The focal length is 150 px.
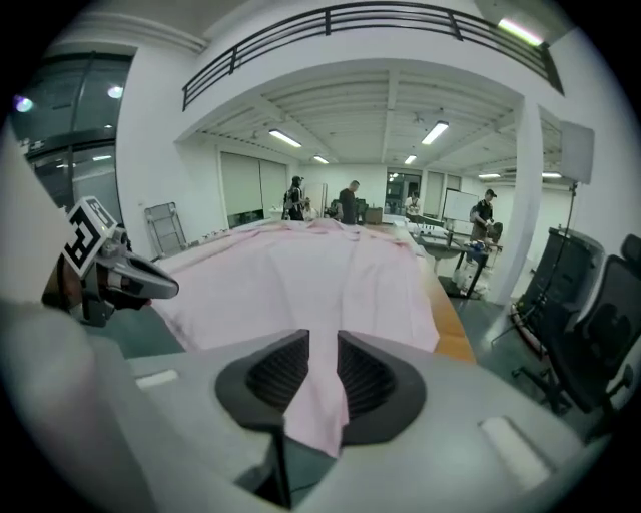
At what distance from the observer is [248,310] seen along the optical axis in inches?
9.91

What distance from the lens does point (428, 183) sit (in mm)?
5022

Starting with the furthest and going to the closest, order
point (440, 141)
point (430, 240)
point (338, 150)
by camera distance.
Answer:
point (338, 150) → point (440, 141) → point (430, 240)

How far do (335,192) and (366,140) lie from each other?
287.0cm

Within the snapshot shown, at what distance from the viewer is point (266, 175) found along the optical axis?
5.086 m

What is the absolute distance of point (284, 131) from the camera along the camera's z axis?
309.5 centimetres

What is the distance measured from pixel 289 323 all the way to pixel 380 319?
0.498 feet

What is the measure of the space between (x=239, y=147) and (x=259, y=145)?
781 mm

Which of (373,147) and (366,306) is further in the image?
(373,147)

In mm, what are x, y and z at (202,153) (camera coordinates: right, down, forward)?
(-2790, -2428, 2581)

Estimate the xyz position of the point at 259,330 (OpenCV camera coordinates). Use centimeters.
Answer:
(-9.6, 11.4, 21.2)

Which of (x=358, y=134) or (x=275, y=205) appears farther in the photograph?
(x=275, y=205)

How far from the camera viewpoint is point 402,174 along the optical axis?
529.9cm

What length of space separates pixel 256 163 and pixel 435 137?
5.136 m

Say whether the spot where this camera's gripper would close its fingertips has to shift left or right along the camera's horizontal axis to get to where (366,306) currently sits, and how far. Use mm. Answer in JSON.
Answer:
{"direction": "right", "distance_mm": 90}

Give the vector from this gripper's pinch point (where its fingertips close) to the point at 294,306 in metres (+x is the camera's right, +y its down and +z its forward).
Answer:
(-0.042, 0.037, 0.160)

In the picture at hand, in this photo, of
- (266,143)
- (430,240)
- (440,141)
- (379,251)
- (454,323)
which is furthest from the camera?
(266,143)

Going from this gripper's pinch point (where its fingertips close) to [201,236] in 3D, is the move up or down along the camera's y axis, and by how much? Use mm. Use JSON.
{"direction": "up", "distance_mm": 530}

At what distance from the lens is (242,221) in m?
4.466

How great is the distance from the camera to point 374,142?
372.6cm

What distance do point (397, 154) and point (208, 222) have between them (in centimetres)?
628.2

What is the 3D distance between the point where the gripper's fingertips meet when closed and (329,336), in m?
0.119

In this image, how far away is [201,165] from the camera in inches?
104.60

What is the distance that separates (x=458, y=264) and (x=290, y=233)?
2.191 meters

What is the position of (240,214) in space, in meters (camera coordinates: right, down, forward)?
(-2.535, -1.324, 4.328)

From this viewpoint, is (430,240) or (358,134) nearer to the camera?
(430,240)

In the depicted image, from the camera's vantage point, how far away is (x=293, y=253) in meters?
0.501
